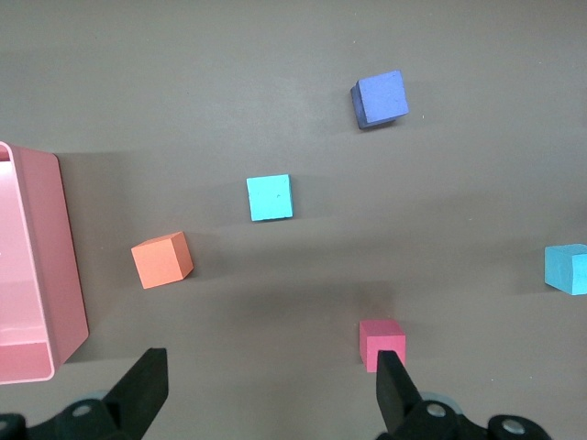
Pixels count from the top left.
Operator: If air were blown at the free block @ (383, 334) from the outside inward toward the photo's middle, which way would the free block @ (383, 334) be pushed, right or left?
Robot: left
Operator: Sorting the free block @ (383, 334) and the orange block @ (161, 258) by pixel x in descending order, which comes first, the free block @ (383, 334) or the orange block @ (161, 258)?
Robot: the free block
